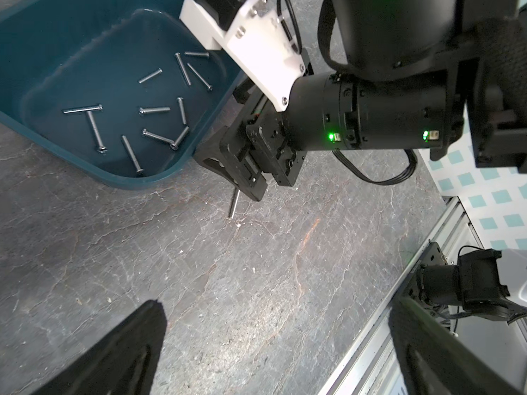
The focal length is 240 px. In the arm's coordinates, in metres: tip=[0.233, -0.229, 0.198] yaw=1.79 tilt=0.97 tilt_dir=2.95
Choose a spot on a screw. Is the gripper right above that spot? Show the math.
Screw: at (91, 117)
Spot straight below the gripper: (182, 297)
Error right in the image ≈ -0.113 m
Error up in the image ≈ 0.158 m
Image right, in the arm's axes = (cos(yaw), sin(yaw)) = (cos(1.79), sin(1.79)) = (-0.217, 0.976)
Image up, in the arm's axes = (-sin(yaw), cos(yaw)) = (-0.976, -0.217)
Move = error right × image right + error up × image up = -0.113 × (-0.217, 0.976) + 0.158 × (-0.976, -0.217) = (-0.130, -0.145) m
Target = tip + move = (0.233, -0.229) + (-0.130, -0.145) = (0.103, -0.374) m
Distance to move = √((-0.130)² + (-0.145)²) = 0.195 m
Lined up (within 0.02 m)? 0.195 ≥ 0.02, so no
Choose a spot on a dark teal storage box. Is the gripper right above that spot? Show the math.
Dark teal storage box: at (65, 51)
Spot straight below the gripper: (182, 297)
Error right in the image ≈ -0.147 m
Error up in the image ≈ 0.214 m
Image right, in the arm's axes = (cos(yaw), sin(yaw)) = (cos(1.79), sin(1.79)) = (-0.217, 0.976)
Image up, in the arm's axes = (-sin(yaw), cos(yaw)) = (-0.976, -0.217)
Move = error right × image right + error up × image up = -0.147 × (-0.217, 0.976) + 0.214 × (-0.976, -0.217) = (-0.177, -0.190) m
Target = tip + move = (0.233, -0.229) + (-0.177, -0.190) = (0.056, -0.419) m
Distance to move = √((-0.177)² + (-0.190)²) = 0.260 m
Lined up (within 0.02 m)? 0.260 ≥ 0.02, so no
